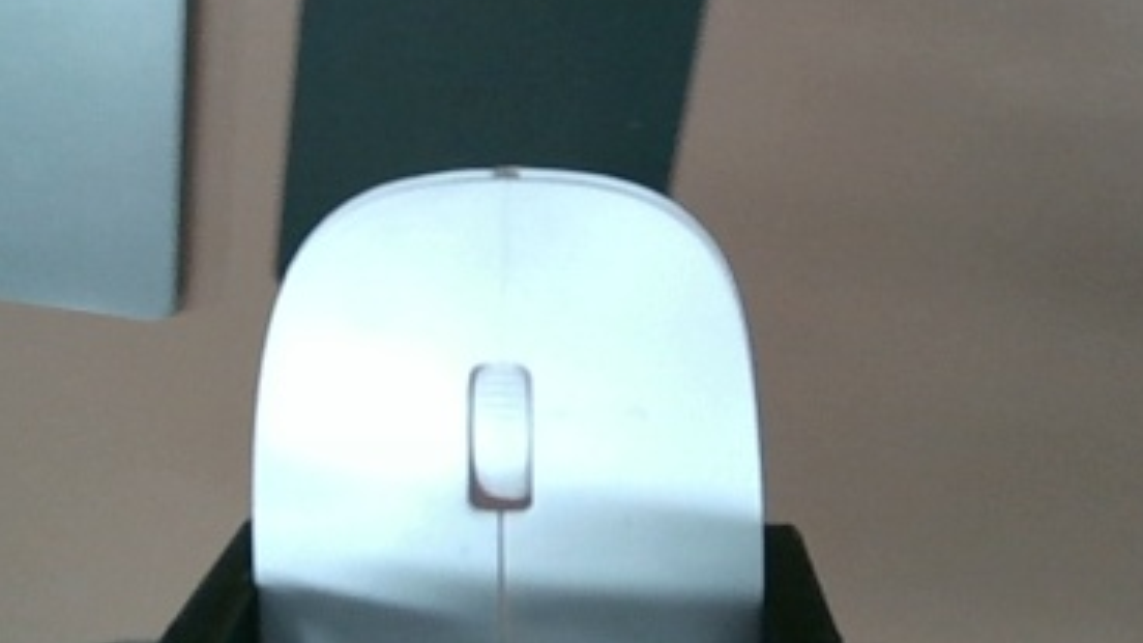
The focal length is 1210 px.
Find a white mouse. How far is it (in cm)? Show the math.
Location: (514, 461)
Endpoints: (256, 532), (759, 532)
Size in pixels = 759 - 256 = 503 px
Real size ~ 5.7 cm
Distance = focal length * real size / size in pixels = 1210 * 5.7 / 503 = 13.7 cm
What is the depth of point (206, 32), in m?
0.50
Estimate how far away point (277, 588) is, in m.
0.14
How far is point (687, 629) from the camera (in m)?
0.14
